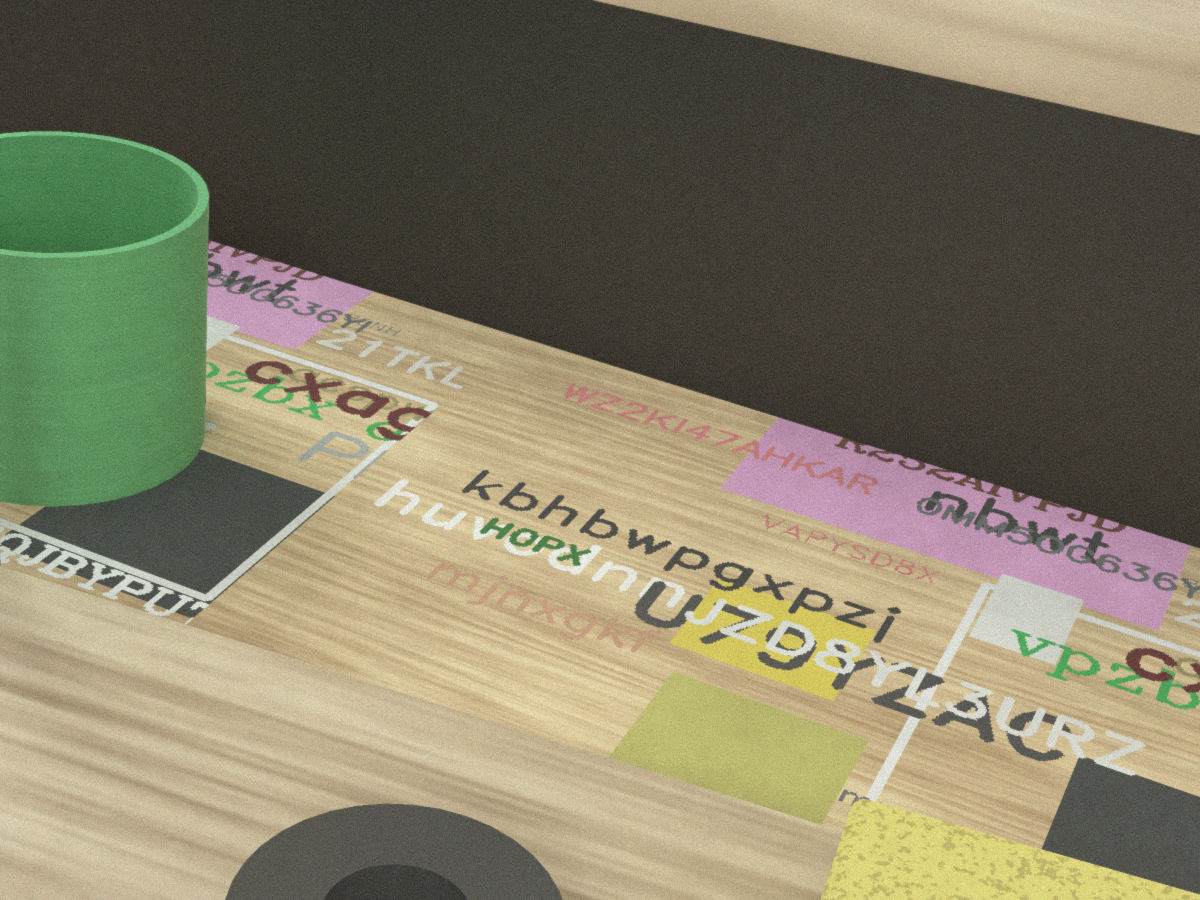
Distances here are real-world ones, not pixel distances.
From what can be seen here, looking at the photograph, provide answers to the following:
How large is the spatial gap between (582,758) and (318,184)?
295mm

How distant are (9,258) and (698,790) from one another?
0.768 feet

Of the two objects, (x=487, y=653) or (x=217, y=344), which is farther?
(x=217, y=344)

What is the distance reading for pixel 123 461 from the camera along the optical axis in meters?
0.600

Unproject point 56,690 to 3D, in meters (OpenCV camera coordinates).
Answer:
(-0.134, 0.059, 0.510)

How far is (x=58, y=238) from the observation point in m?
0.647

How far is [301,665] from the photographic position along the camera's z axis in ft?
1.737

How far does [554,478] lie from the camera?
642mm

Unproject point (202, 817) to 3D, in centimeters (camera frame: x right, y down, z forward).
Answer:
(-9.2, 8.5, 47.6)

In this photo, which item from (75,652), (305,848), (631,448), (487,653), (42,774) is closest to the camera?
(305,848)

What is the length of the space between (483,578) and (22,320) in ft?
0.482

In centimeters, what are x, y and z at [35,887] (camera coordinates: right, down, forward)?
(-12.3, 9.6, 45.0)

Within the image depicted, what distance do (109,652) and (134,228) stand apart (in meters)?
0.169

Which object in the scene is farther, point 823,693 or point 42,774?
point 823,693

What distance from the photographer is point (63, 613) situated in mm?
537

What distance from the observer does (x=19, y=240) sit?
0.643 metres

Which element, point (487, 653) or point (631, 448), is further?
point (631, 448)

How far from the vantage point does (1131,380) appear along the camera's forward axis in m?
0.635

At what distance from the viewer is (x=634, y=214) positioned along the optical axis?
2.239 ft

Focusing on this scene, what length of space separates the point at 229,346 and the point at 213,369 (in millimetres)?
17

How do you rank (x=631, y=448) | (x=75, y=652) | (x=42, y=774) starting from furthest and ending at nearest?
(x=631, y=448) → (x=75, y=652) → (x=42, y=774)

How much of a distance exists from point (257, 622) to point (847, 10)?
362 millimetres

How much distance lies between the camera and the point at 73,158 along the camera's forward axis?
63.4cm
